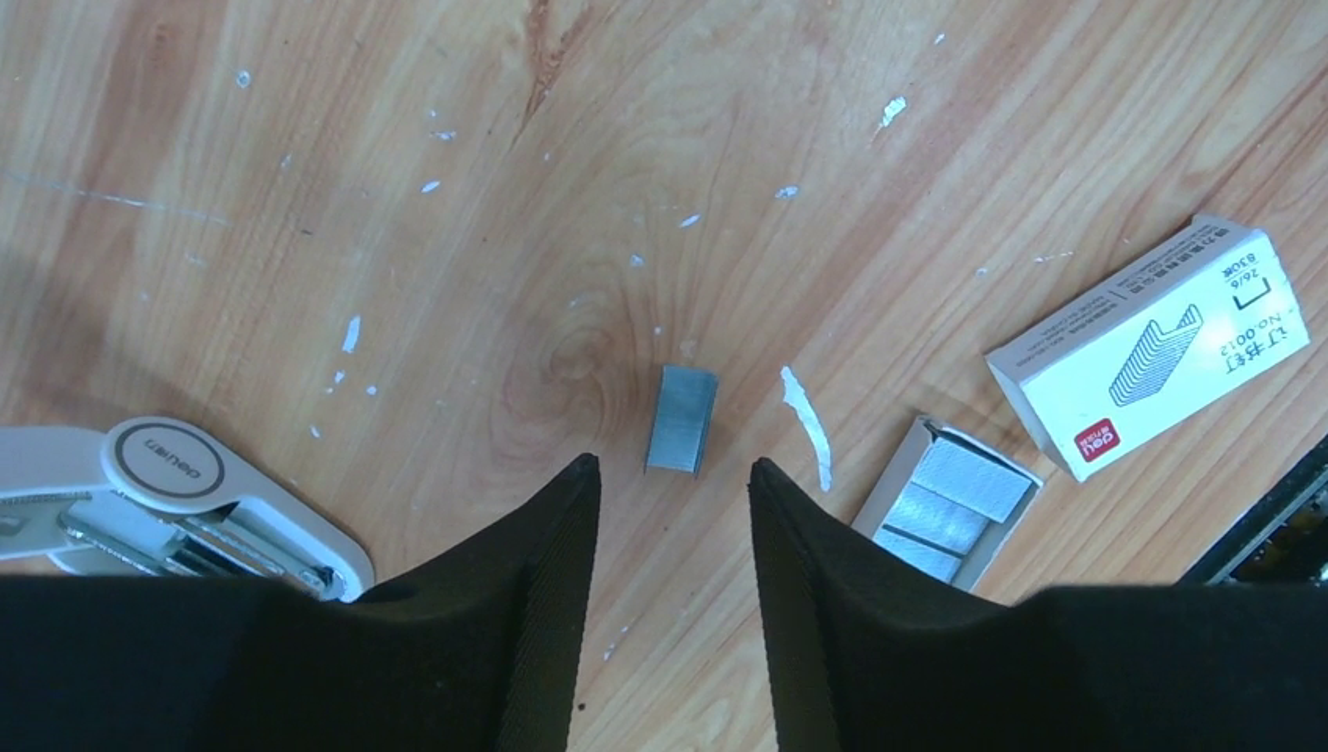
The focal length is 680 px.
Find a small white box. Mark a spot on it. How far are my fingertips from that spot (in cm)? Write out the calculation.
Where the fingertips would meet: at (672, 467), depth ≈ 14.9 cm
Small white box: at (1187, 325), depth ≈ 13.6 cm
Forward = object depth − fingertip depth = 13.6 − 14.9 = -1.3 cm
Right of the fingertips ≈ 10.5 cm
Down from the fingertips ≈ -3.0 cm
Total distance = √(forward² + right² + down²) = √((-1.3)² + 10.5² + (-3.0)²) = 11.0 cm
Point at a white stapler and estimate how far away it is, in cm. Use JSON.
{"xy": [135, 500], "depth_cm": 13.5}
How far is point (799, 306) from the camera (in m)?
0.151
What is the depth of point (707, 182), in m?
0.141
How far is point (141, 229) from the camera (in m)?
0.142
